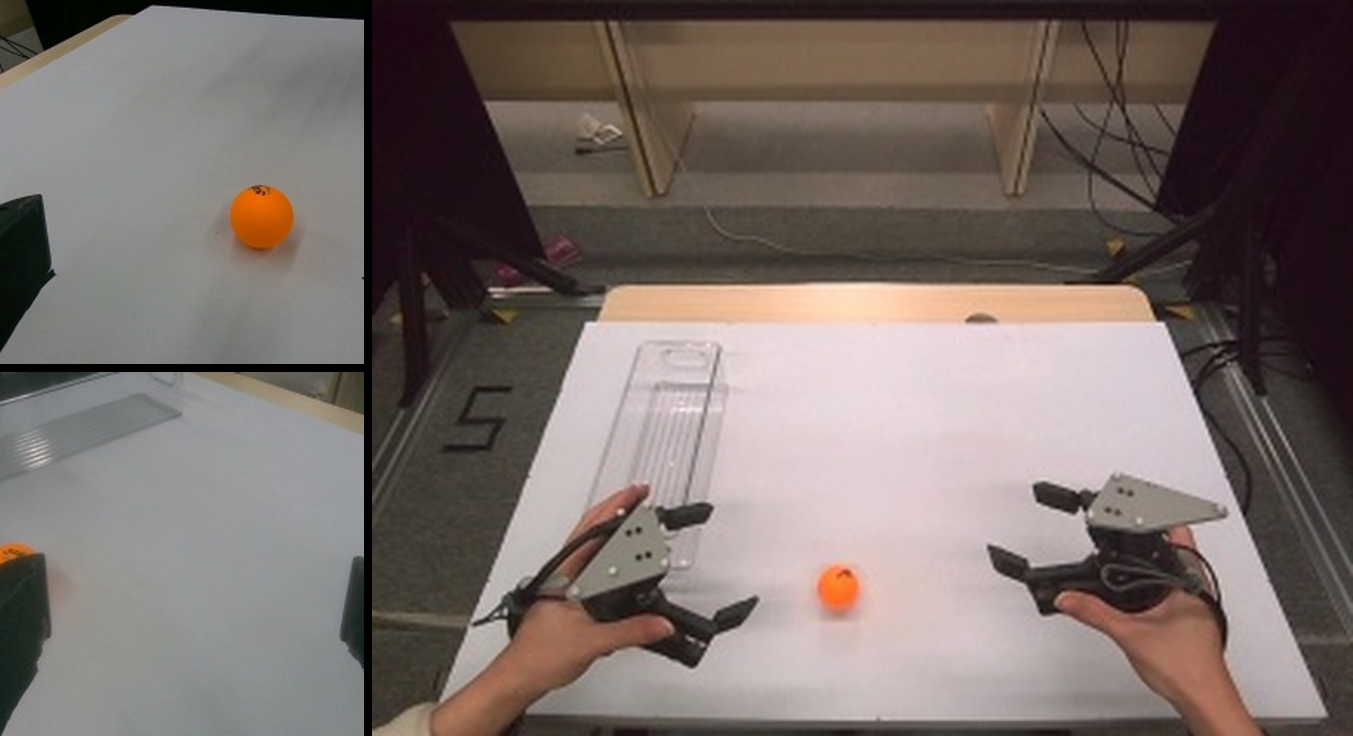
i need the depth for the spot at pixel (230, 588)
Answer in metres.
0.271 m
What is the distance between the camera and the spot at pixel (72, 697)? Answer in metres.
0.212 m
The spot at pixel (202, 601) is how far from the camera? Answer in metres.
0.263 m
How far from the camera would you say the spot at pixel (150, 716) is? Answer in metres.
0.205 m
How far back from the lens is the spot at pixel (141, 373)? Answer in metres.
0.406 m
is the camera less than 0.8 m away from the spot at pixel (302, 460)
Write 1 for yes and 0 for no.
1
